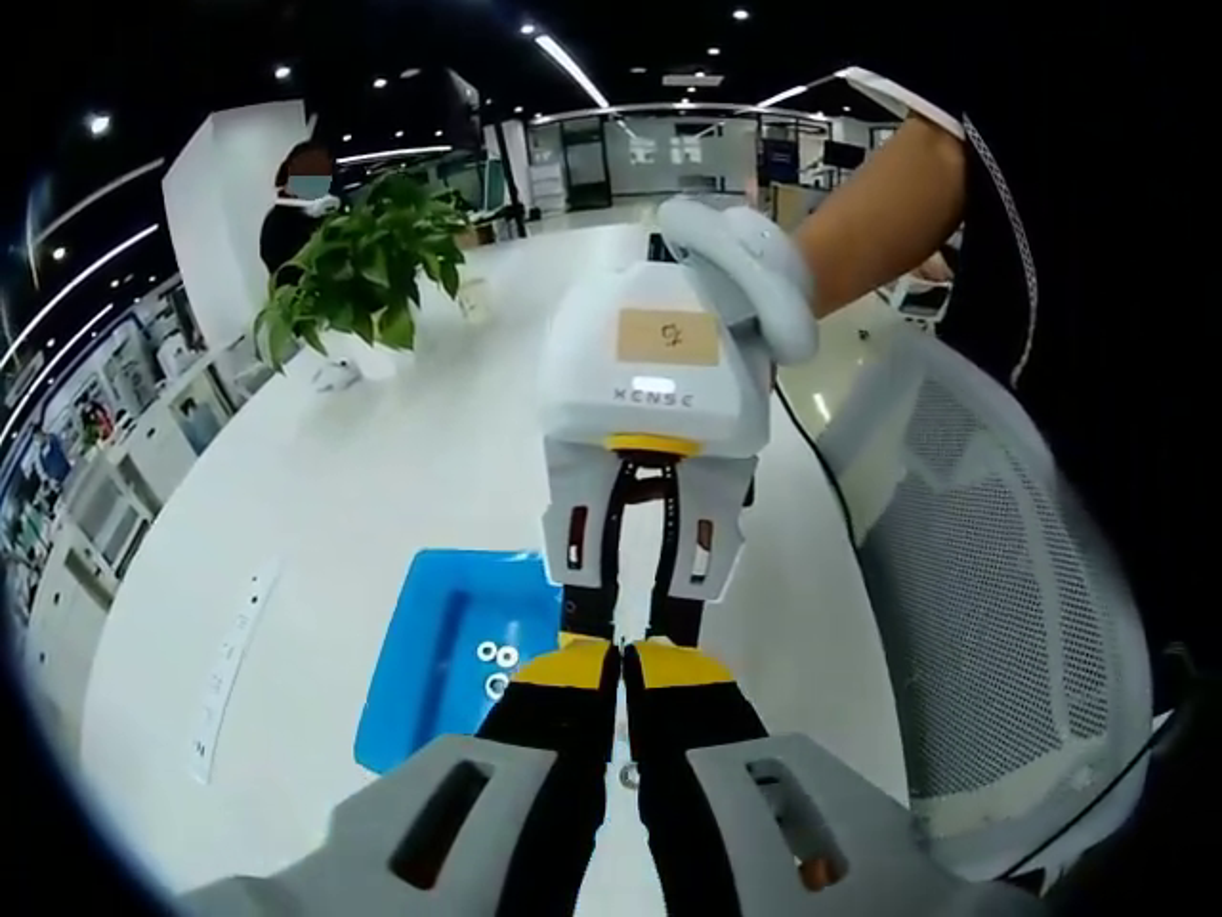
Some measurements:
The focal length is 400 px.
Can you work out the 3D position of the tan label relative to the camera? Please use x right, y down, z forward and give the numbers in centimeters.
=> 1.3, -3.0, 9.7
